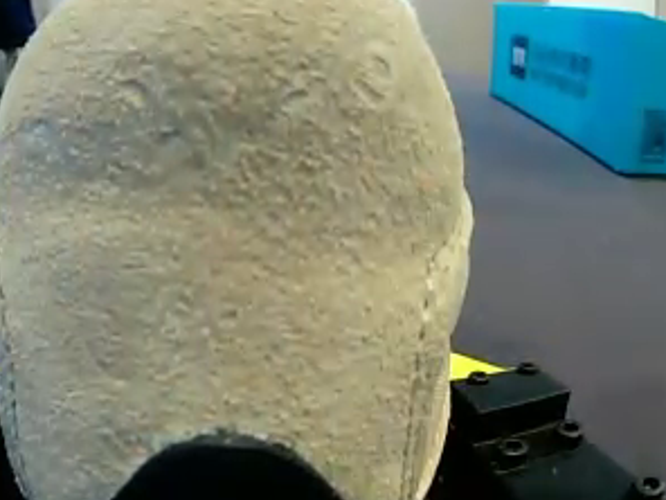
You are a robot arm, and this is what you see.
Q: Is it more than 3.2 inches from the camera to point (x=160, y=46)?
A: No
B: Yes
A: A
Q: What's the camera depth reading for point (x=491, y=406)?
A: 3.2 inches
B: 4.9 inches
A: A
Q: Distance of point (x=190, y=55) from the lens?
A: 2.8 inches
B: 1.9 inches
A: B
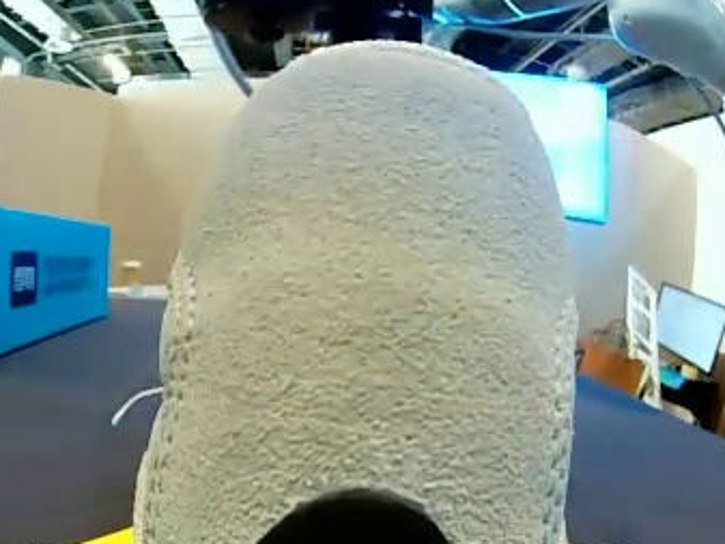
Q: Is it more than 200 inches from the camera to point (x=134, y=216)?
A: Yes
B: No
A: B
Q: What's the camera depth reading for point (x=317, y=194)?
A: 0.7 inches
B: 1.3 inches
C: 4.5 inches
D: 2.4 inches
A: D
Q: Distance of point (x=74, y=235) from the lens?
A: 55.7 inches
B: 19.3 inches
C: 39.1 inches
D: 27.5 inches
A: B
